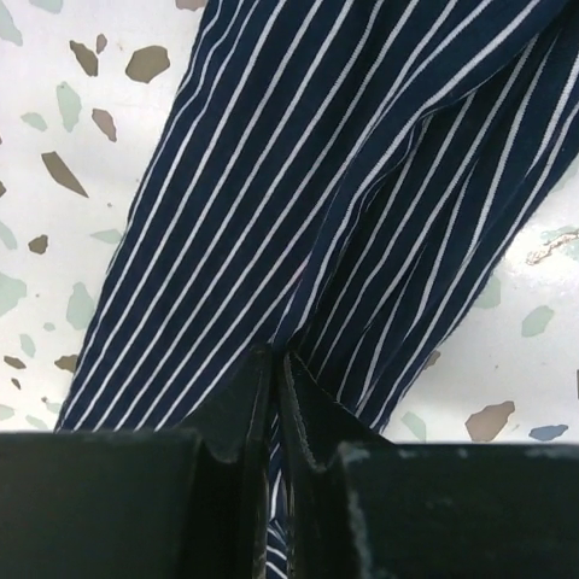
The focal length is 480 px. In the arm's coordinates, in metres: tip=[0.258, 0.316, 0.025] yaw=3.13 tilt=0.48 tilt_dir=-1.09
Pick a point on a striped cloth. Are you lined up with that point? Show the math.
Striped cloth: pixel (358, 151)
Going straight down, the gripper lands at: (274, 353)
Offset right in the picture ≈ 0.021 m
Offset up in the picture ≈ 0.062 m
Picture right, in the arm's axes = (cos(yaw), sin(yaw)) = (cos(3.13), sin(3.13)) = (-1.000, 0.012)
Picture up, in the arm's axes = (-sin(yaw), cos(yaw)) = (-0.012, -1.000)
Move = offset right · picture right + offset up · picture up = 0.021 · (-1.000, 0.012) + 0.062 · (-0.012, -1.000) = (-0.022, -0.062) m
New position = tip + move = (0.258, 0.316) + (-0.022, -0.062) = (0.236, 0.254) m
Length of the move = √((-0.022)² + (-0.062)²) = 0.066 m
Lined up (within 0.02 m)? 0.066 ≥ 0.02, so no
